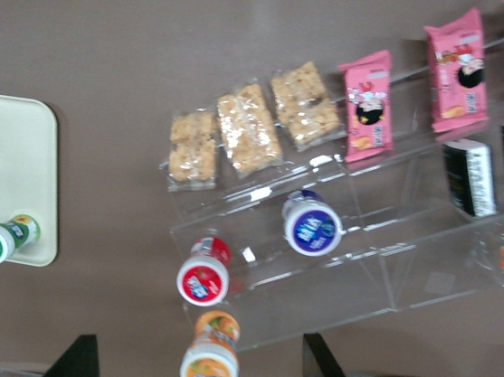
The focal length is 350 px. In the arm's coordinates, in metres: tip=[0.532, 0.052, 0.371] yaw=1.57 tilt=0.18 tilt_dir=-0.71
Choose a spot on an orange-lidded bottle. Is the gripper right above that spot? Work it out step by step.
Orange-lidded bottle: at (210, 363)
Where the gripper would land: (249, 187)
Gap right in the picture ≈ -0.026 m
Gap up in the picture ≈ -0.130 m
Picture right, in the arm's axes = (cos(yaw), sin(yaw)) = (cos(1.57), sin(1.57)) = (0.001, 1.000)
Picture up, in the arm's axes = (-sin(yaw), cos(yaw)) = (-1.000, 0.001)
Move = gap right × picture right + gap up × picture up = -0.026 × (0.001, 1.000) + (-0.130) × (-1.000, 0.001) = (0.130, -0.026) m
Goal = tip + move = (0.532, 0.052) + (0.130, -0.026) = (0.662, 0.026) m
Distance to move = √(0.130² + (-0.026)²) = 0.133 m
Lined up (within 0.02 m)? 0.133 ≥ 0.02, so no
